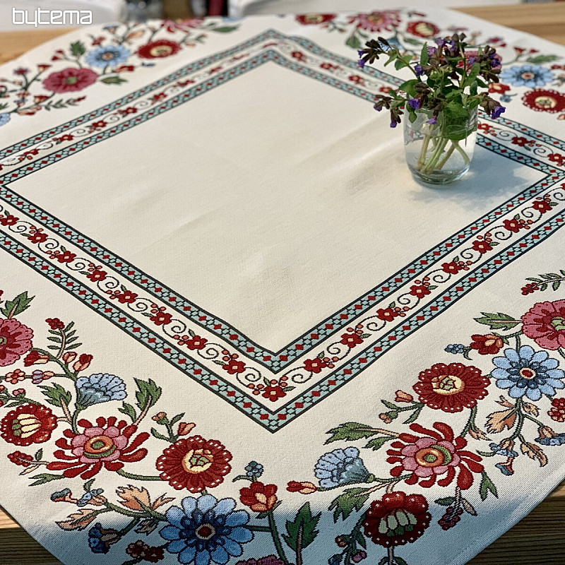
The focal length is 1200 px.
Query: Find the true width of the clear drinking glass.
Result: 0.3 ft.
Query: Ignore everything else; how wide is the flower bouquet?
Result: 0.4 ft.
